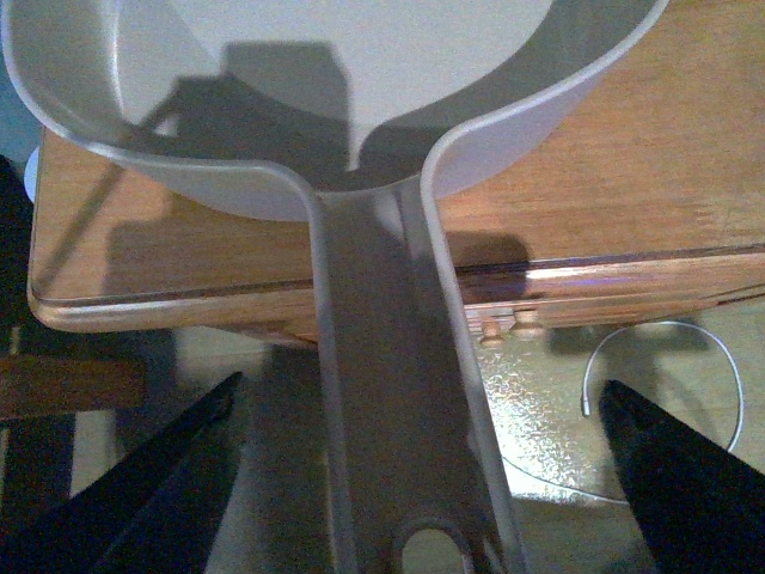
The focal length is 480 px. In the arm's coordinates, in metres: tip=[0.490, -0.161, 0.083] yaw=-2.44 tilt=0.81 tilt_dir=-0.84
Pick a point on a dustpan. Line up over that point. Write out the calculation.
Dustpan: at (298, 73)
Spot straight below the gripper: (423, 393)
Error right in the image ≈ -0.044 m
Error up in the image ≈ 0.132 m
Image right, in the arm's axes = (cos(yaw), sin(yaw)) = (cos(-2.44), sin(-2.44)) = (-0.764, -0.645)
Image up, in the arm's axes = (-sin(yaw), cos(yaw)) = (0.645, -0.764)
Move = error right × image right + error up × image up = -0.044 × (-0.764, -0.645) + 0.132 × (0.645, -0.764) = (0.119, -0.072) m
New position = tip + move = (0.490, -0.161) + (0.119, -0.072) = (0.609, -0.233) m
Length of the move = √(0.119² + (-0.072)²) = 0.139 m
Lined up to begin with (within 0.02 m)? 0.139 ≥ 0.02, so no
